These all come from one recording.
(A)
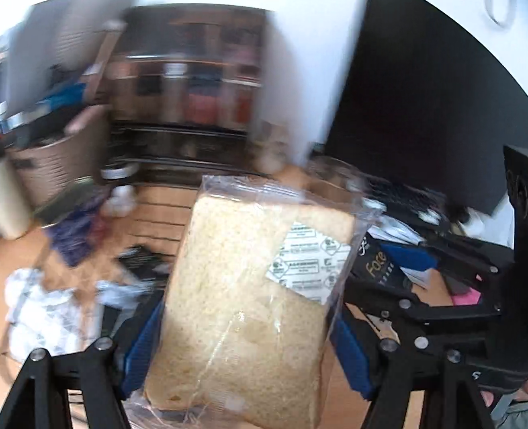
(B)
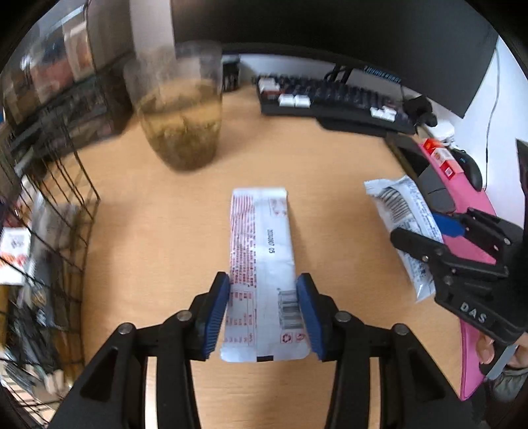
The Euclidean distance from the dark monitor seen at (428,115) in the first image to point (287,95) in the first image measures twenty-eight centimetres.
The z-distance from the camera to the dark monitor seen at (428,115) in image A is thirty-two centimetres.
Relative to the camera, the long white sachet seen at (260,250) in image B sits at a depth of fourteen centimetres.
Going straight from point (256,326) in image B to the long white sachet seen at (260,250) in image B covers five centimetres.
